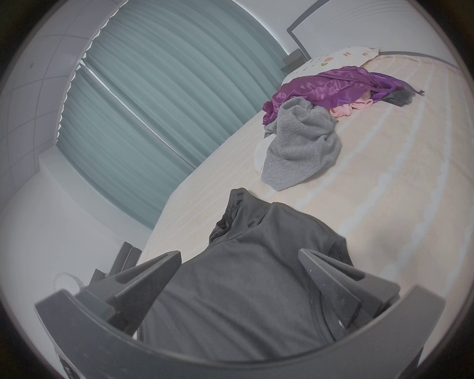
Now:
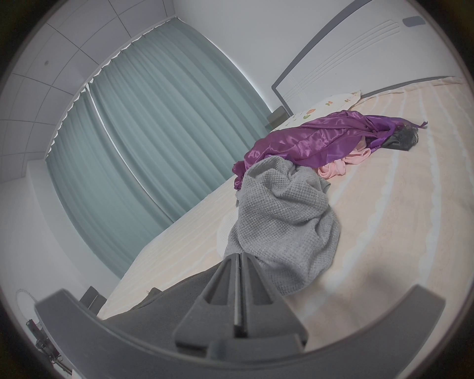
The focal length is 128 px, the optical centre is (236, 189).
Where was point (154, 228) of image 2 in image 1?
[180, 174]
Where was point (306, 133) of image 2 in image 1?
[322, 81]
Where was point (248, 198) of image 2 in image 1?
[284, 121]
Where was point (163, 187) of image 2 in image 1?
[182, 136]
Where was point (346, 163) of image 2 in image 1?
[352, 108]
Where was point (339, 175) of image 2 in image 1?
[345, 116]
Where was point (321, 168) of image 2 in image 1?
[332, 109]
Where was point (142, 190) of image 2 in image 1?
[162, 143]
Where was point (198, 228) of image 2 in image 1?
[228, 163]
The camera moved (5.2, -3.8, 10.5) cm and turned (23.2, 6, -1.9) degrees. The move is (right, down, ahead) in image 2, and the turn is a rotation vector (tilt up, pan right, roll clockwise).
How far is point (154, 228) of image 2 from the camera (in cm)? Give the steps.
Match in image 1: (180, 174)
Lens distortion: too large to triangulate
Depth ~ 133.8 cm
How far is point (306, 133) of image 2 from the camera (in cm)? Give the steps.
Match in image 1: (322, 81)
Lens distortion: too large to triangulate
Depth ~ 24.5 cm
